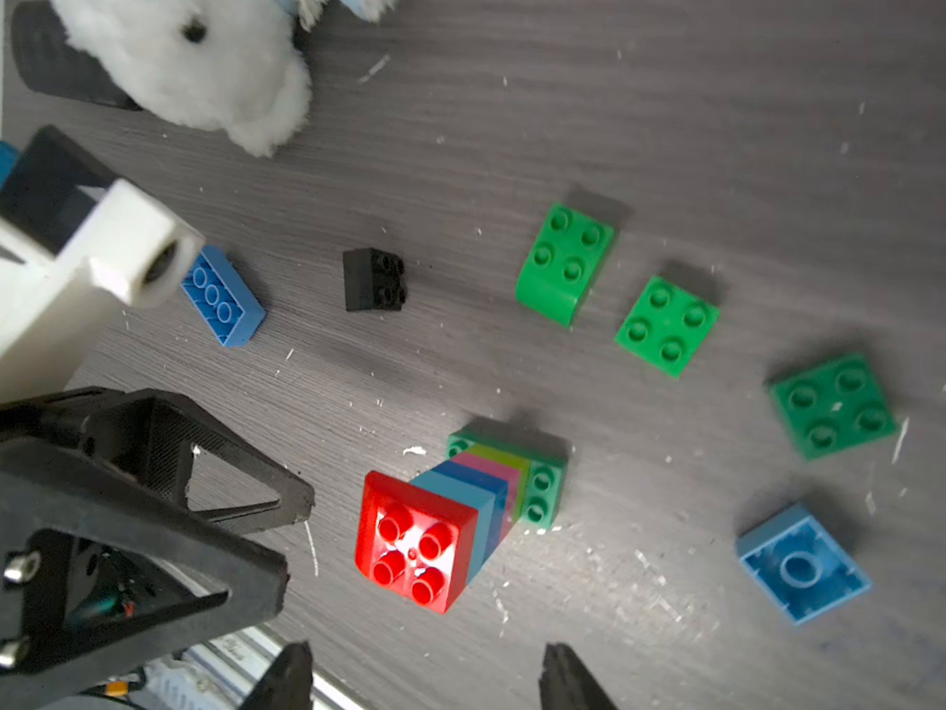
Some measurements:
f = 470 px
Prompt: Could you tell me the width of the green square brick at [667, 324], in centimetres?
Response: 3.2cm, roughly.

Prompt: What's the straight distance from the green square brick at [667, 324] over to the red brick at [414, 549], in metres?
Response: 0.143m

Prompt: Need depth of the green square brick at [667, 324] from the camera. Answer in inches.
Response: 8.3in or so.

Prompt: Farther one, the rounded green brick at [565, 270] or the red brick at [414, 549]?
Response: That would be the rounded green brick.

